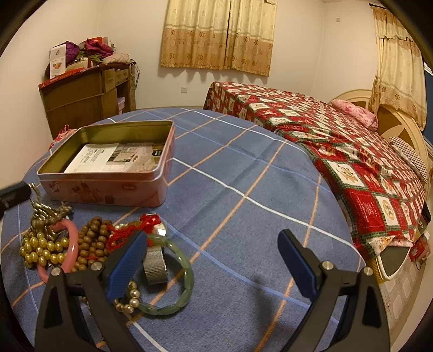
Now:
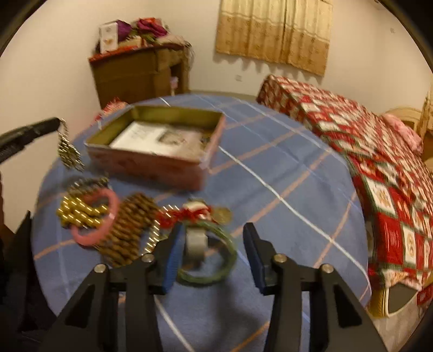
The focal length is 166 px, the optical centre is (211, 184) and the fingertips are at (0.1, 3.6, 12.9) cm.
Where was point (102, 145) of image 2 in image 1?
[55, 173]
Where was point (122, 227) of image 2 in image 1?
[85, 259]
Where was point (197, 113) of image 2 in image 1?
[146, 127]
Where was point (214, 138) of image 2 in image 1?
[166, 149]
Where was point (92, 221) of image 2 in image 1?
[55, 258]
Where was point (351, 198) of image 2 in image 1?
[317, 181]
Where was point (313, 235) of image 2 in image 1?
[289, 226]
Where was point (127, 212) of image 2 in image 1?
[87, 241]
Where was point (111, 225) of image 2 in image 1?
[74, 259]
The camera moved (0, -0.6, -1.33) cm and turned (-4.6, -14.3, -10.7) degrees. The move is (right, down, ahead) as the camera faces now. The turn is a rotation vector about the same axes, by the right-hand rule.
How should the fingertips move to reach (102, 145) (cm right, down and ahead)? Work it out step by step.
In image 1: (55, 173)
Lens distortion: too large to triangulate
Depth by eye ≈ 24.7 cm
Right of the camera ≈ -19.5 cm
Down from the camera ≈ -7.0 cm
From the fingertips = (right, down, depth) − fingertips = (-19.5, -7.0, 24.7) − (0.1, 3.6, 12.9) = (-19.6, -10.6, 11.8) cm
Between the fingers? no
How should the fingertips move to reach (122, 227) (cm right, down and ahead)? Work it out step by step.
In image 1: (85, 259)
Lens distortion: too large to triangulate
Depth by eye ≈ 13.9 cm
Right of the camera ≈ -8.5 cm
Down from the camera ≈ 4.1 cm
From the fingertips = (right, down, depth) − fingertips = (-8.5, 4.1, 13.9) − (0.1, 3.6, 12.9) = (-8.6, 0.5, 1.0) cm
Between the fingers? no
